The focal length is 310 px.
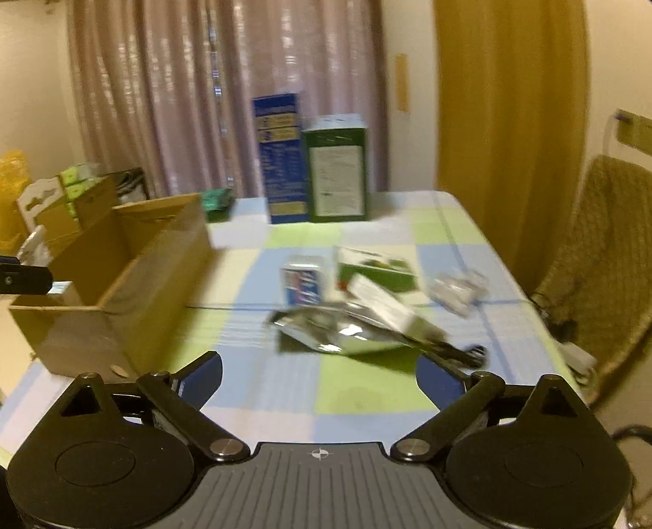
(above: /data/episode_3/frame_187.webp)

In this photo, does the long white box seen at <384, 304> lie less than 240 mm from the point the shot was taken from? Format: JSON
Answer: {"answer": false}
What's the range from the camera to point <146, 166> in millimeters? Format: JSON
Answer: {"answer_mm": 1508}
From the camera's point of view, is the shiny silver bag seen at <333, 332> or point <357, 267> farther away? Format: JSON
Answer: {"answer": "point <357, 267>"}
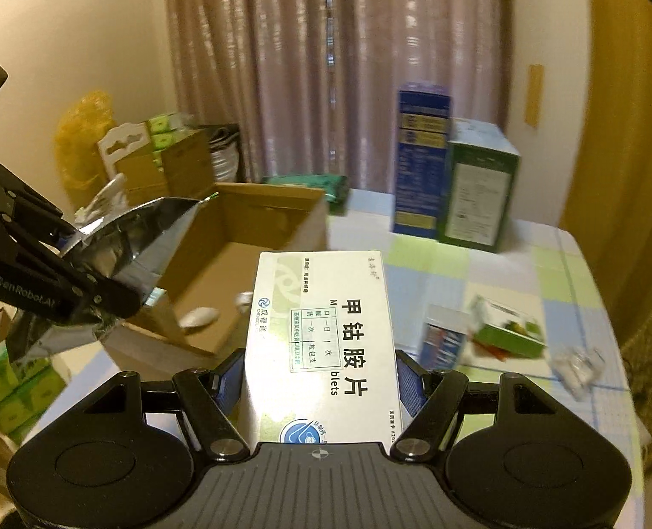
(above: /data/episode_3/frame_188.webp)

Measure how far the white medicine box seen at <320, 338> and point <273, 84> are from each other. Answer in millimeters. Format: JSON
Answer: {"answer_mm": 1616}
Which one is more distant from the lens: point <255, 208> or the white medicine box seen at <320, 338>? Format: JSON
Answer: {"answer": "point <255, 208>"}
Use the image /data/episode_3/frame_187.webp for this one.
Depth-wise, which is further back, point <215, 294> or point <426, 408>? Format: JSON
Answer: {"answer": "point <215, 294>"}
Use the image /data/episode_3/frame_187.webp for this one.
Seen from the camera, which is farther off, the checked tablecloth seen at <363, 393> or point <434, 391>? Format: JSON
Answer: {"answer": "checked tablecloth seen at <363, 393>"}
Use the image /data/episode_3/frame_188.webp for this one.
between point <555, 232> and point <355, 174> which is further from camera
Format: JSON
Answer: {"answer": "point <355, 174>"}
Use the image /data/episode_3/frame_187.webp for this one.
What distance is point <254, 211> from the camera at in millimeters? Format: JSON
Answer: {"answer_mm": 761}
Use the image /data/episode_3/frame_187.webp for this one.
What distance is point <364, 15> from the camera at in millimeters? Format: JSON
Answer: {"answer_mm": 1129}
